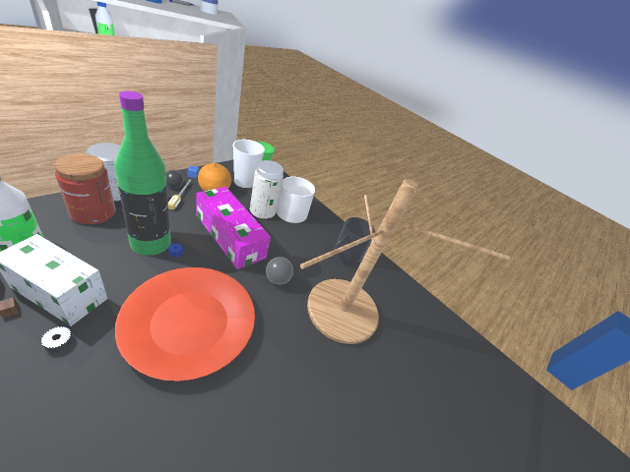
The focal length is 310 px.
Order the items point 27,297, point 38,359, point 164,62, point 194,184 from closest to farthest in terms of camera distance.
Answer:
point 38,359
point 27,297
point 194,184
point 164,62

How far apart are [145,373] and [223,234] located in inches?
11.40

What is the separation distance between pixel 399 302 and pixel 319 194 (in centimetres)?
178.1

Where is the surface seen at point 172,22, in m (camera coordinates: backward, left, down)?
(-1.498, 0.696, -1.047)

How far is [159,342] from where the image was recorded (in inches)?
19.33

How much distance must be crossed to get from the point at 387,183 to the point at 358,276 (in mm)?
2413

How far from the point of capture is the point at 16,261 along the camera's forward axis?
455 millimetres

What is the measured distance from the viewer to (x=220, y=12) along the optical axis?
151.3cm

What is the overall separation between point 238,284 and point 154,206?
0.207 meters

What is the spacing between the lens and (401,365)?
57.5 centimetres

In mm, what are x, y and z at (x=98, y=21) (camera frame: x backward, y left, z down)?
(-1225, 864, -860)

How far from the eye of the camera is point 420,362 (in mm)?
591

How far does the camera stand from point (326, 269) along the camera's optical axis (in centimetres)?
70.9

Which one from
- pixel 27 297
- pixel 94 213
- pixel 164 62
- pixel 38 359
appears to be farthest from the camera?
pixel 164 62

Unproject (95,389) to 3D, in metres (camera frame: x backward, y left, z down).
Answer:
(-0.427, 0.305, 0.215)

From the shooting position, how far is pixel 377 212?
2.413 m

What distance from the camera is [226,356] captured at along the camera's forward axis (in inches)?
19.23

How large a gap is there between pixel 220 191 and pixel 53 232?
328 mm

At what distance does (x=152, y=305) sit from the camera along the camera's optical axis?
1.739 ft

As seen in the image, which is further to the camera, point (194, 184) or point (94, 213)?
point (194, 184)

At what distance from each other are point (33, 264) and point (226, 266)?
0.984 ft

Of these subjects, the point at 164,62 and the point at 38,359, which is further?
the point at 164,62

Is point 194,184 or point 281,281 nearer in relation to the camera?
point 281,281
